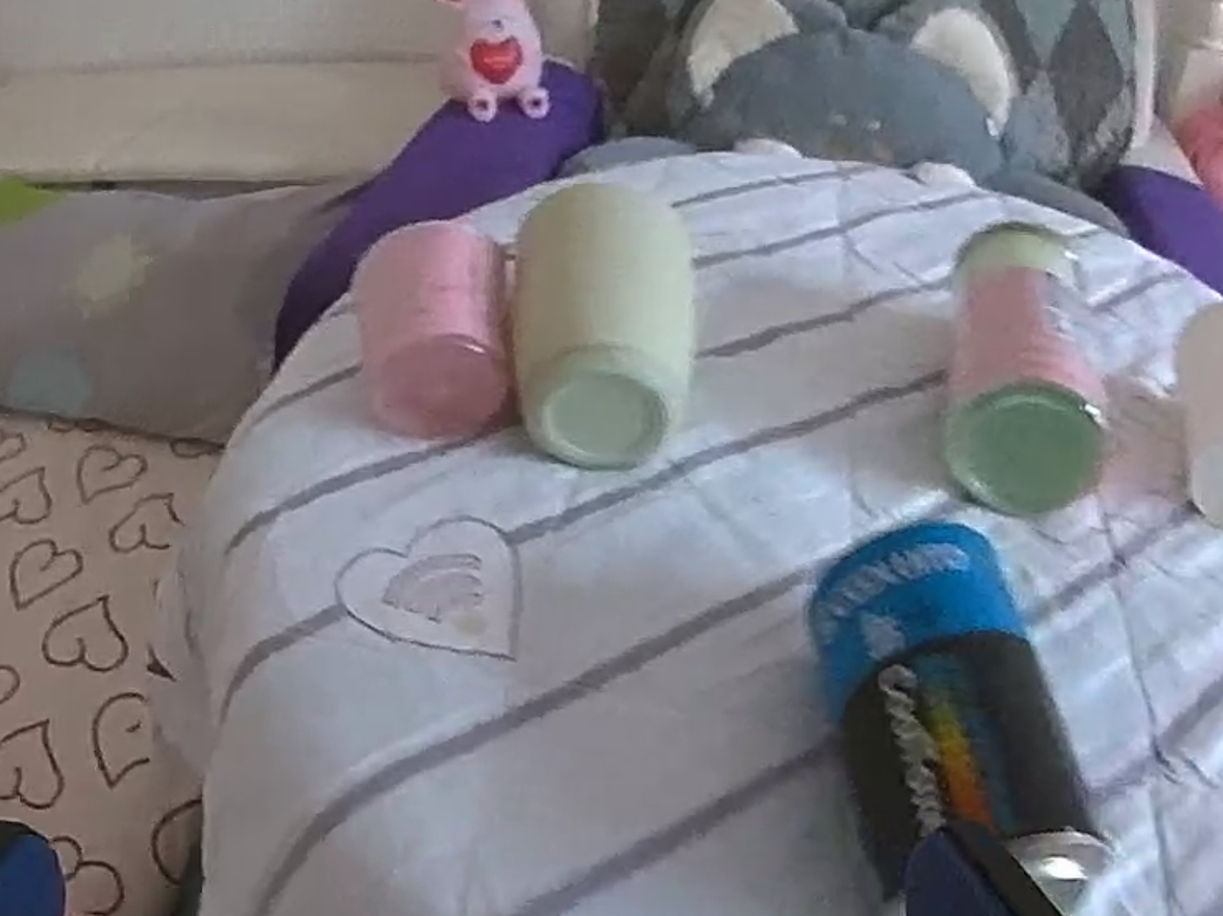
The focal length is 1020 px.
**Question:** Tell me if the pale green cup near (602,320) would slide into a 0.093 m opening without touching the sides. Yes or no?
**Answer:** Yes.

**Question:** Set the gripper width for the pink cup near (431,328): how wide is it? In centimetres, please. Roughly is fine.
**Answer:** 6

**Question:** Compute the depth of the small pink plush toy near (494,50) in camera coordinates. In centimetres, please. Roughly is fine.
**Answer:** 98

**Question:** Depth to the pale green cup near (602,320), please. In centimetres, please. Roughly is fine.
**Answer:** 37

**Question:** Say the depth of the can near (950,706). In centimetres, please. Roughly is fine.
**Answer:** 24

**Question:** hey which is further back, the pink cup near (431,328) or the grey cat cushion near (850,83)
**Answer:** grey cat cushion

